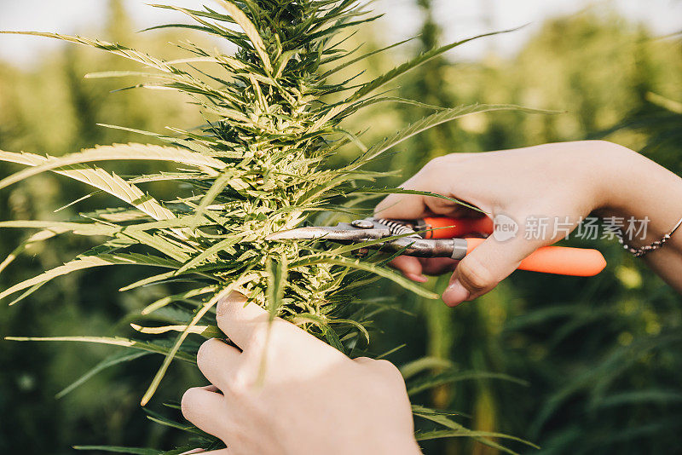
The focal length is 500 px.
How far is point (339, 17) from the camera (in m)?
0.21
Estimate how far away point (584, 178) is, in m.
0.28
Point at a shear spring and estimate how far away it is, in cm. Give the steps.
Pixel: (398, 227)
Edges: (374, 218), (420, 237)
Size in pixels = √((420 − 374)² + (237 − 218)²) = 50 px
Actual size ≈ 2.8 cm
Depth = focal length × actual size / size in pixels = 500 × 2.8 / 50 = 28.0 cm
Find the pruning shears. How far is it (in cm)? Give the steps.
Pixel: (445, 242)
Edges: (266, 237), (603, 260)
Size in pixels = √((603 − 266)² + (260 − 237)²) = 338 px
Actual size ≈ 19.4 cm
Depth = focal length × actual size / size in pixels = 500 × 19.4 / 338 = 28.7 cm
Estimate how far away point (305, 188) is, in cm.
20.9
